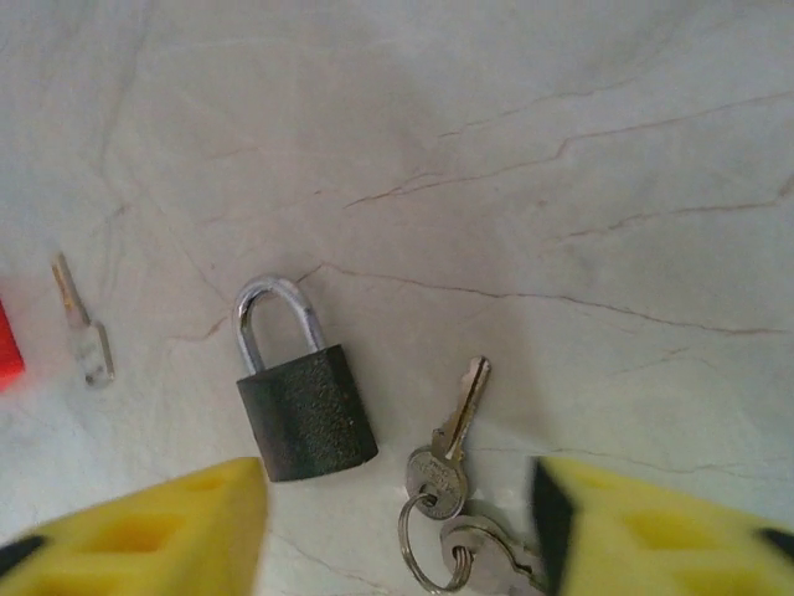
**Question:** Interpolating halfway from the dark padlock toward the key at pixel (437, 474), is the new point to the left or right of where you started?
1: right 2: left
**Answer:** 1

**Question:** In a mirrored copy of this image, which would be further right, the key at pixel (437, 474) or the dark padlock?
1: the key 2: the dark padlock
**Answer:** 2

